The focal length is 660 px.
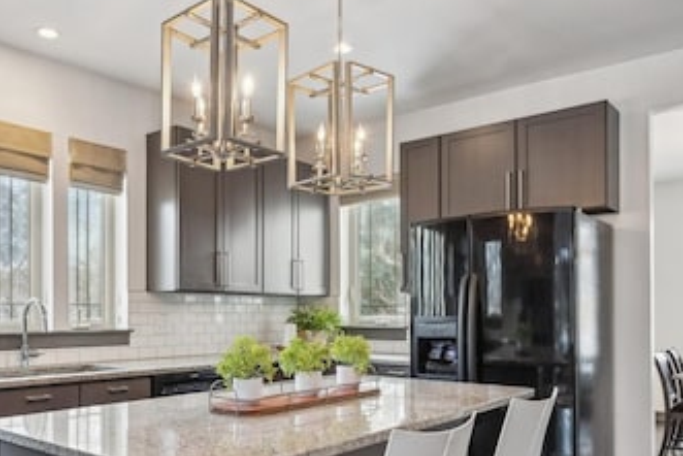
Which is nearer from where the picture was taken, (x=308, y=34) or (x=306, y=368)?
(x=306, y=368)

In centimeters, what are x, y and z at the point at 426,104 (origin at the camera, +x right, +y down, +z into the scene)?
(58, -89, 518)

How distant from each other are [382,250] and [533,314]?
6.44 ft

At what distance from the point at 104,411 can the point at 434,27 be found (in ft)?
9.00

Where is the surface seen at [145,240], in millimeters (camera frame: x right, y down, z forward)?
(-1324, 81, 4307)

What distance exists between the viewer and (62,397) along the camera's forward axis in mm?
2986

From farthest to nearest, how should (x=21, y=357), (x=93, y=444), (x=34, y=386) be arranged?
(x=21, y=357)
(x=34, y=386)
(x=93, y=444)

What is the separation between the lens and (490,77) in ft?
15.4

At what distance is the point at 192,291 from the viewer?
4.34 m

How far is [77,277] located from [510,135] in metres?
2.89

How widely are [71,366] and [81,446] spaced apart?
2418 mm

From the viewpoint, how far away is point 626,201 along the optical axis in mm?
4395

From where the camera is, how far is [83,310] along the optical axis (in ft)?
13.0

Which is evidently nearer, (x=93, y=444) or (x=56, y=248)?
(x=93, y=444)

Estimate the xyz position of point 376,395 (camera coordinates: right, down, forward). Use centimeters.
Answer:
(13, 66, 257)

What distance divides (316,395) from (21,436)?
110 centimetres

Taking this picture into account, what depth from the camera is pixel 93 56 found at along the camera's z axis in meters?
3.88

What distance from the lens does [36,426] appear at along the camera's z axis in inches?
65.1

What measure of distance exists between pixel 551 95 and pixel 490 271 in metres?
1.42

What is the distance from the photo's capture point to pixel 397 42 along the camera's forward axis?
399 cm

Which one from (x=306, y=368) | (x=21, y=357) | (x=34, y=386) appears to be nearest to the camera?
(x=306, y=368)

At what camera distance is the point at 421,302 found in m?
4.26
